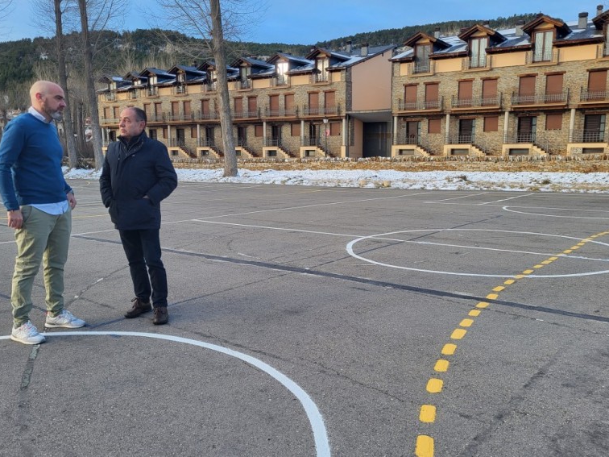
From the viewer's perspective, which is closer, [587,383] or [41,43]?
[587,383]

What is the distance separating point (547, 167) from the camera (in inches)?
1105

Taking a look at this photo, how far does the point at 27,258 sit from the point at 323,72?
46.6 metres

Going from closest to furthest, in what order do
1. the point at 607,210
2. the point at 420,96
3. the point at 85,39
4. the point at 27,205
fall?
the point at 27,205 < the point at 607,210 < the point at 85,39 < the point at 420,96

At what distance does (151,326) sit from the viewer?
495 centimetres

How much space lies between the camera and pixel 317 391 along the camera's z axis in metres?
3.56

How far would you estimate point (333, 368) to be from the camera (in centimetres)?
394

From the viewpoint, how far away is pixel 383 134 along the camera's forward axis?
49.7 meters

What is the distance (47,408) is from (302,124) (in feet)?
158

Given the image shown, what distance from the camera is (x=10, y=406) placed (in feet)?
11.0

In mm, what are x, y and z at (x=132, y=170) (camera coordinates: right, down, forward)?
(-1663, -561, 5004)

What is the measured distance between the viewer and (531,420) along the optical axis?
10.5 feet

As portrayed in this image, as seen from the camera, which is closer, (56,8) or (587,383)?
(587,383)

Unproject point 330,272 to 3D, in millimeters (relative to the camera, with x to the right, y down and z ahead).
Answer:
(356, 594, 7098)

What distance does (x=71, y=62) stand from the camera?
137 feet

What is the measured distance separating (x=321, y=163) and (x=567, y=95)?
18.9 meters

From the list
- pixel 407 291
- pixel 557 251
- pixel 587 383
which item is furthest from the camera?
pixel 557 251

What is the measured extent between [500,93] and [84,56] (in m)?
31.4

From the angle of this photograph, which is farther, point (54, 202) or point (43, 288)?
point (43, 288)

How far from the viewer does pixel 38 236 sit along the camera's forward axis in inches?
178

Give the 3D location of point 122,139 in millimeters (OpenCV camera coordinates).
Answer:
(-1785, -867, 5061)

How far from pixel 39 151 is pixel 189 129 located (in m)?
56.8

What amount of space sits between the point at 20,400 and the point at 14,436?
493 millimetres
